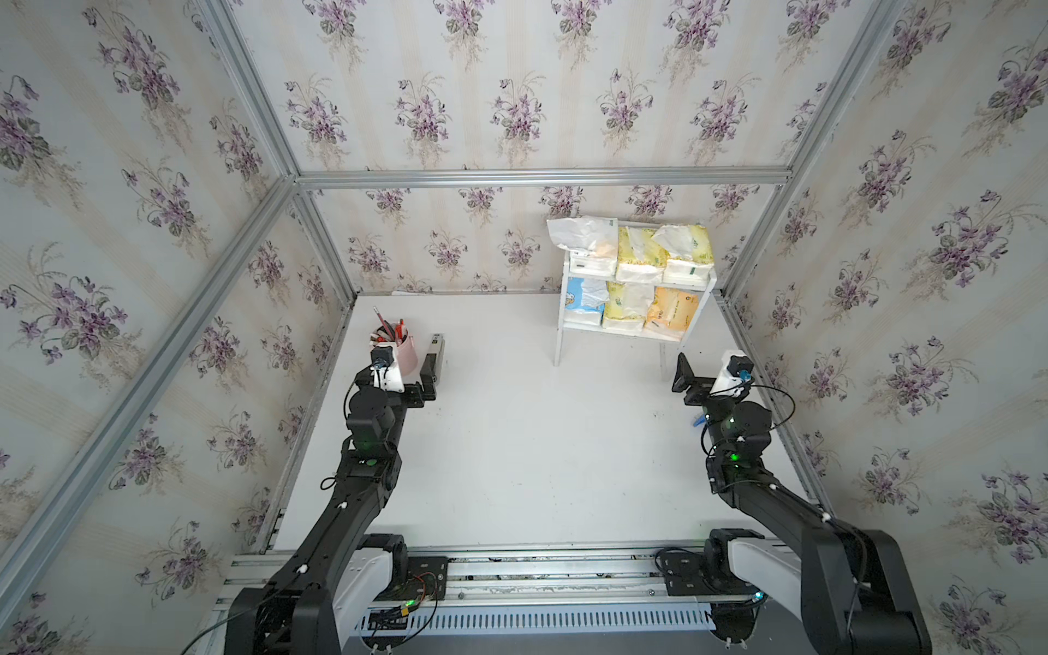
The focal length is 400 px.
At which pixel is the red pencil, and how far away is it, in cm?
(386, 323), 99.2 cm
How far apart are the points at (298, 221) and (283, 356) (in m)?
0.342
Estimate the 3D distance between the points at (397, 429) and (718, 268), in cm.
104.2
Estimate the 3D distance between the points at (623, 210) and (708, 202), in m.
0.220
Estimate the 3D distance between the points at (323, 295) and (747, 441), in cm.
107.9
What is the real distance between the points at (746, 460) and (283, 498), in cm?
95.3
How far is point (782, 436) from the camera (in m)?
0.954
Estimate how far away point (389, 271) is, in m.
1.199
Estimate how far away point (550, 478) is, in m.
0.869
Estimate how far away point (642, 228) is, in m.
0.828
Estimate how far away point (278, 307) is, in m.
0.924
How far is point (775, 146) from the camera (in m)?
0.936
